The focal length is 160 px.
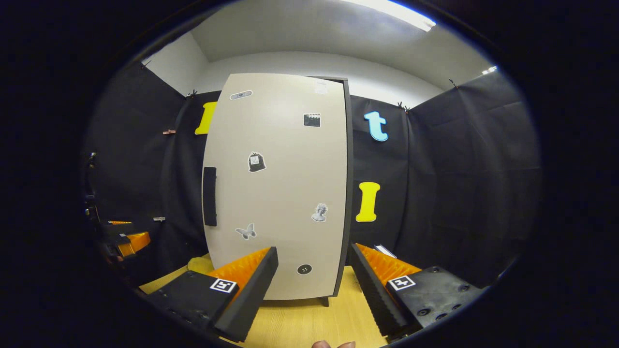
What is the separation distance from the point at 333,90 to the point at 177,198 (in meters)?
1.01

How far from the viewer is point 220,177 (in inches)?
12.65

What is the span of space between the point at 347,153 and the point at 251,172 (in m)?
0.25

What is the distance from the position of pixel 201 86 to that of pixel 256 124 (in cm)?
112.4

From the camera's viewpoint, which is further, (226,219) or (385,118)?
(385,118)

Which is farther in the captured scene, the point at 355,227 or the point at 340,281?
the point at 355,227

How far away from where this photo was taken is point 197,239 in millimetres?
697

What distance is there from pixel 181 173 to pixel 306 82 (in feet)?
2.94

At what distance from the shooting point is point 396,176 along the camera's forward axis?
3.486ft

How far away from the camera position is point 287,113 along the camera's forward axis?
0.37m

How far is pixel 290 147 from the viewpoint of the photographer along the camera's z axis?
36.6 cm

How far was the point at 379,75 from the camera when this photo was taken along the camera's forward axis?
1142 mm

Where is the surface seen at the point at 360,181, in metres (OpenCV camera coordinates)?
(0.338, 0.028, 1.031)

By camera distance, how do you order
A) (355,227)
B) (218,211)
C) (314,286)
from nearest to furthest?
(218,211), (314,286), (355,227)

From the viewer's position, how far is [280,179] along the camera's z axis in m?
0.36

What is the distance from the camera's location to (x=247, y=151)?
13.39 inches

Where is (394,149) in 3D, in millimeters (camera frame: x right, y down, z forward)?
(651, -250, 1074)

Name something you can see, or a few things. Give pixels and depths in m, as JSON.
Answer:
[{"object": "door", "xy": [278, 184], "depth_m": 0.356}]
